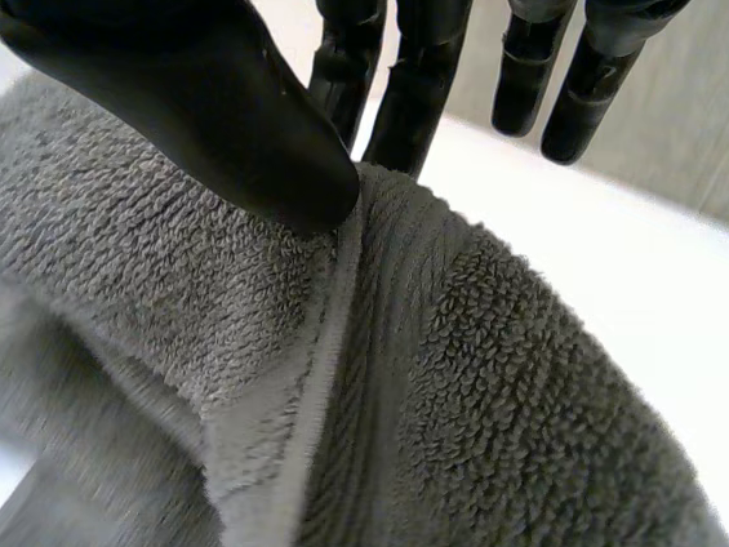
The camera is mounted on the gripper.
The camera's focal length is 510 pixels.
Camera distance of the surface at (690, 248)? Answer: 21.5 inches
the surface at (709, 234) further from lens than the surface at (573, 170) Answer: no
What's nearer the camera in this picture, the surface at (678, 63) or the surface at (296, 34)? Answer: the surface at (678, 63)
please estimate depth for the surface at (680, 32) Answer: 23.4 inches
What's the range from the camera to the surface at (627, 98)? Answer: 25.9 inches
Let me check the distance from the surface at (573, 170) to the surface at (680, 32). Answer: 7.9 inches
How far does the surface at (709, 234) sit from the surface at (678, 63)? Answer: 8.2 inches
